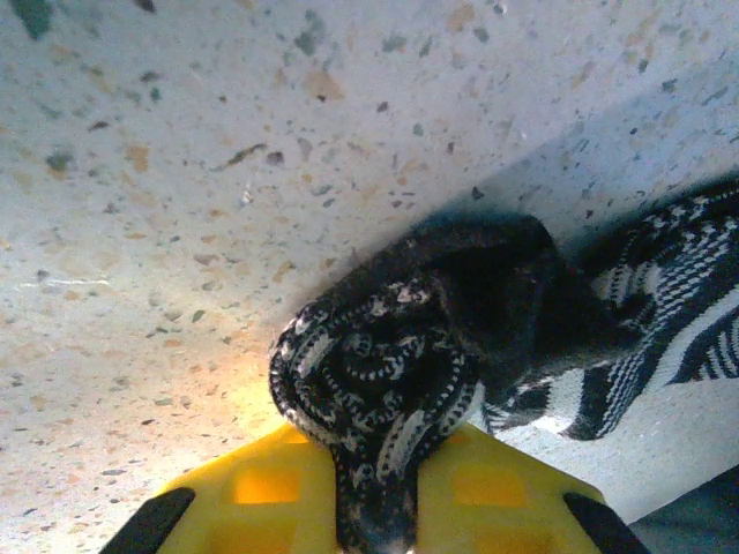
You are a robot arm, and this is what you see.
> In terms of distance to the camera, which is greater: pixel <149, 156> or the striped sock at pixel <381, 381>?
Looks like the striped sock at pixel <381, 381>.
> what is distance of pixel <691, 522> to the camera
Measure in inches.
The camera is 23.2 inches from pixel <691, 522>.
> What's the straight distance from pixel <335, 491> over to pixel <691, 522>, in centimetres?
Looks like 74.2 centimetres.
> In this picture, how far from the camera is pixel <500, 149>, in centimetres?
Roughly 7.4 centimetres.
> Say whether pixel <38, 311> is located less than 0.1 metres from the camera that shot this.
Yes.
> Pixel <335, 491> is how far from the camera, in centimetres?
Depth: 6.3 centimetres.
